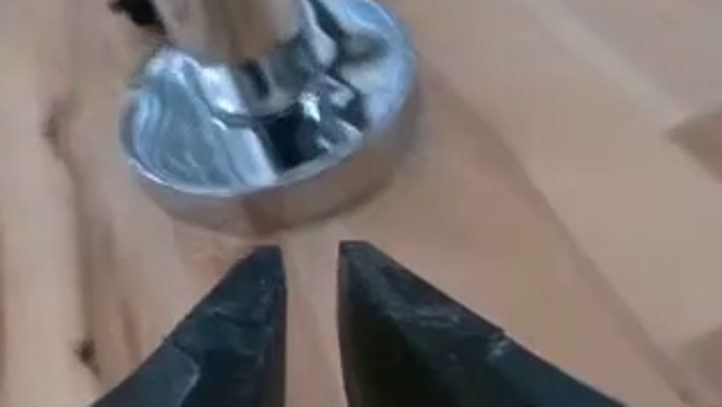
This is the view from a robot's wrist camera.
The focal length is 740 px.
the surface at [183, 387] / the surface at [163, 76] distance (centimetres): 20.2
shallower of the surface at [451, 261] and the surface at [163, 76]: surface at [451, 261]
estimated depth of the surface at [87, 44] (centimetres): 30.6
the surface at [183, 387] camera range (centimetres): 6.4
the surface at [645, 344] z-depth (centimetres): 17.9
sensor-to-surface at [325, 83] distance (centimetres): 23.0
